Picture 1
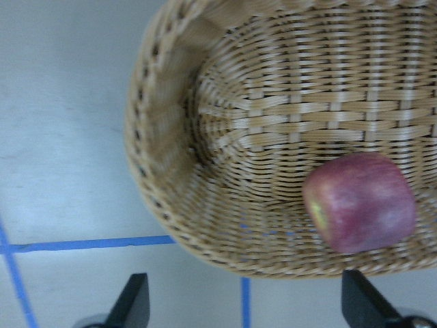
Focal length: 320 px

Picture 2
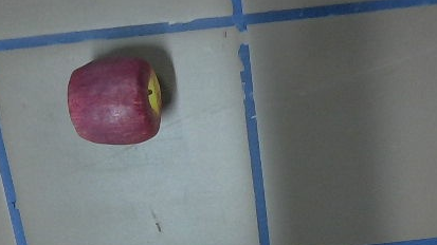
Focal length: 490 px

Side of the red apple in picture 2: left.
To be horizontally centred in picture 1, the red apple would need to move left.
